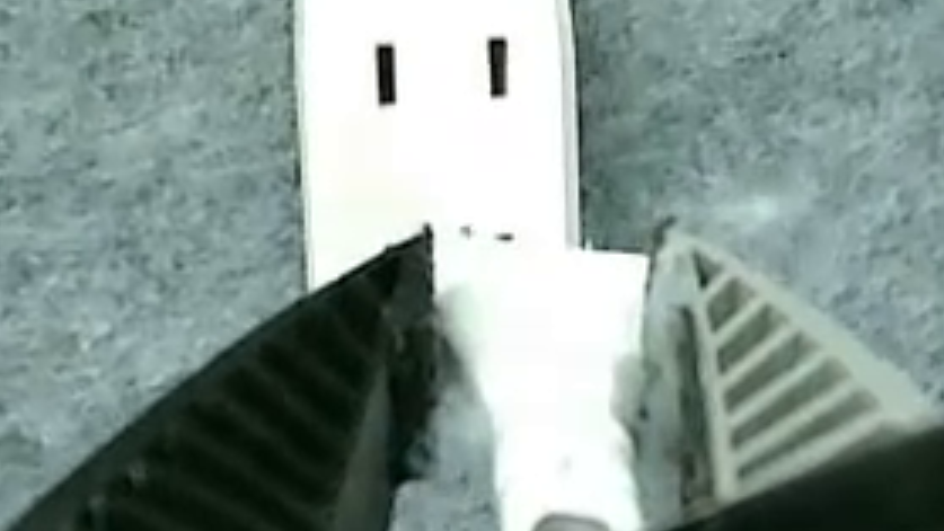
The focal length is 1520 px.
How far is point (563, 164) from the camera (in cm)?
16.8
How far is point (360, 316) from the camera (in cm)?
12.1
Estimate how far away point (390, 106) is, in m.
0.164
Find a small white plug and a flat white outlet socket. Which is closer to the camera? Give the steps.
Small white plug: at (546, 421), depth: about 11.8 cm
Flat white outlet socket: at (438, 69), depth: about 16.4 cm
Comparison: 11.8 < 16.4
Answer: small white plug
